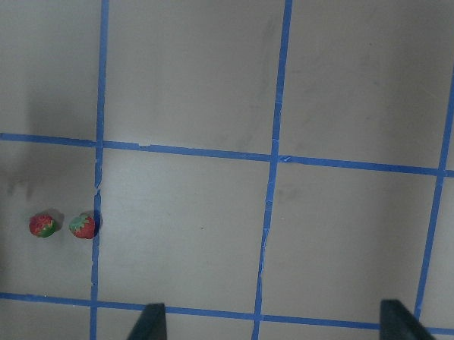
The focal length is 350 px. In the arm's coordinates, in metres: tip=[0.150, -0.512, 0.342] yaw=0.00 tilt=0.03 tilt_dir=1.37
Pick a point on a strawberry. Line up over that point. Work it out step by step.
Strawberry: pixel (81, 227)
Where the gripper would land: (253, 206)
Gap right in the image ≈ -0.234 m
Gap up in the image ≈ -0.019 m
Image right, in the arm's axes = (cos(yaw), sin(yaw)) = (cos(0.00), sin(0.00)) = (1.000, 0.000)
Image up, in the arm's axes = (-sin(yaw), cos(yaw)) = (0.000, 1.000)
Move = gap right · image right + gap up · image up = -0.234 · (1.000, 0.000) + (-0.019) · (0.000, 1.000) = (-0.234, -0.019) m
New position = tip + move = (0.150, -0.512) + (-0.234, -0.019) = (-0.084, -0.531) m
Length of the move = √((-0.234)² + (-0.019)²) = 0.235 m
Lined up before moving (within 0.02 m)? 0.235 ≥ 0.02, so no
